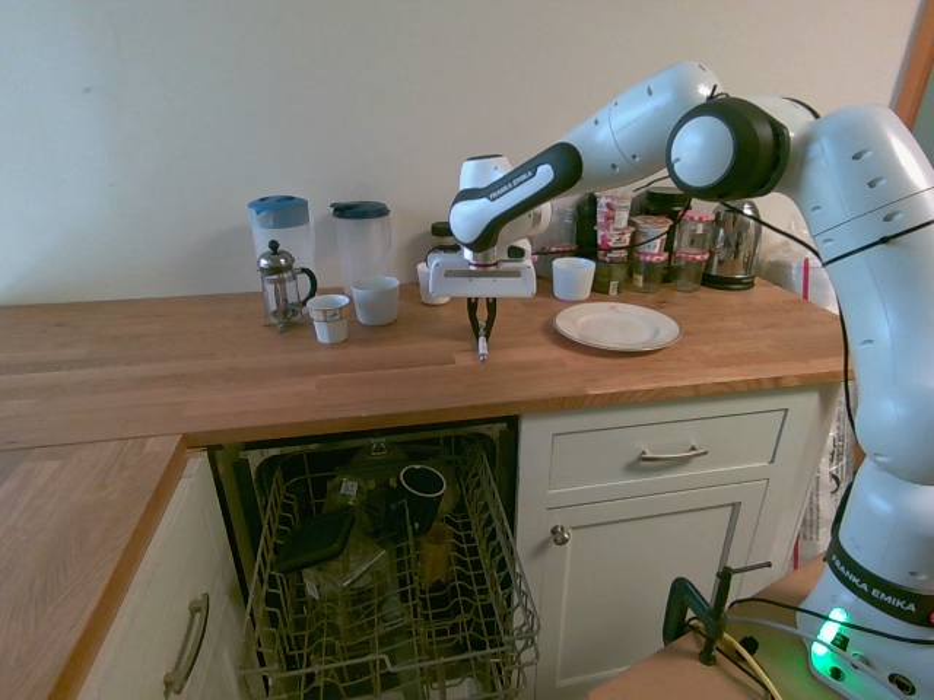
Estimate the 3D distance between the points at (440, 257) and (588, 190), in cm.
35.6
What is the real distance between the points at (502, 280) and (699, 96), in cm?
49.0
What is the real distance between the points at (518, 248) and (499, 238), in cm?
14.0
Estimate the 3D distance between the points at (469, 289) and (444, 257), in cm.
7.5
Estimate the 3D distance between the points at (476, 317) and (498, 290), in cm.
7.1
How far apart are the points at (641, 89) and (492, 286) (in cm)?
45.9
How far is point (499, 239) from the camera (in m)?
0.907
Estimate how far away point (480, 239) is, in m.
0.889
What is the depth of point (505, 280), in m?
1.079
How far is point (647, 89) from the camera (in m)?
0.693
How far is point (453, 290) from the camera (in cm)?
109.2
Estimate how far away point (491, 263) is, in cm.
105.6
